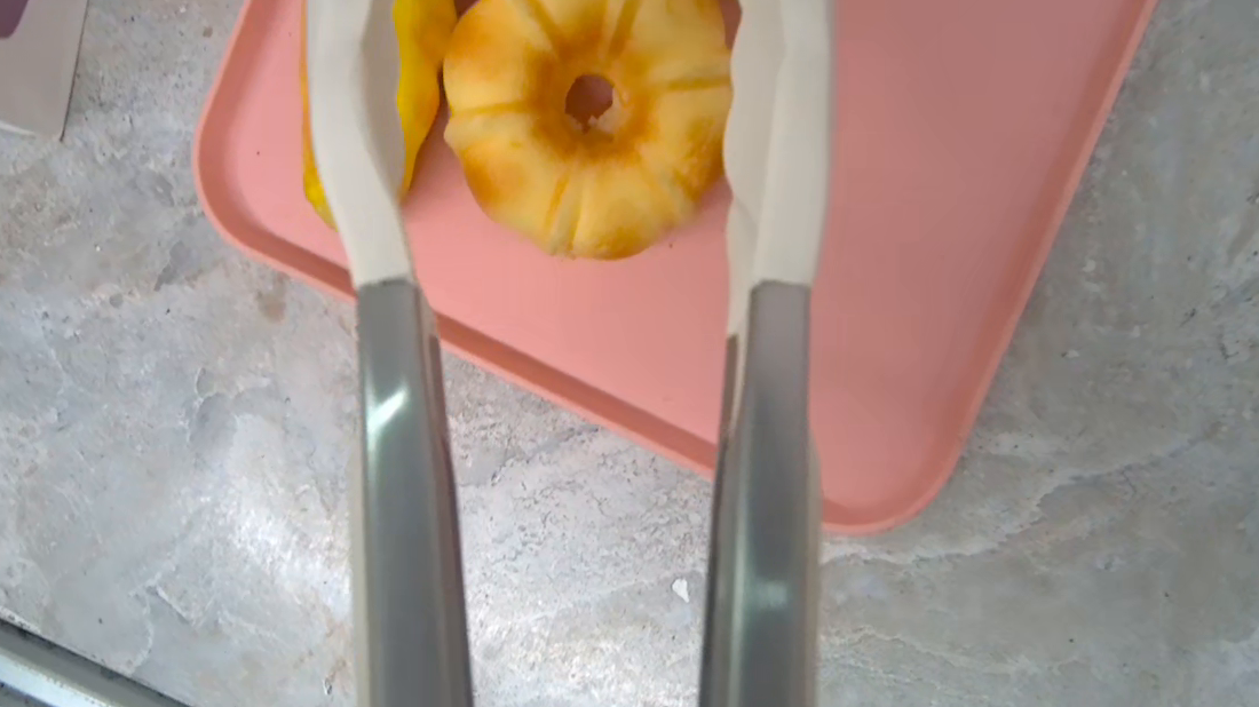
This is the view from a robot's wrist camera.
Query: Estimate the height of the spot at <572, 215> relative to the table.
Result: 51mm
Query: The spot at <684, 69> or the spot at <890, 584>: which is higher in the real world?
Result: The spot at <684, 69>
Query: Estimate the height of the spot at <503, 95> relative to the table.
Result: 60mm
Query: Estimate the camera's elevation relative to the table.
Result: 262mm
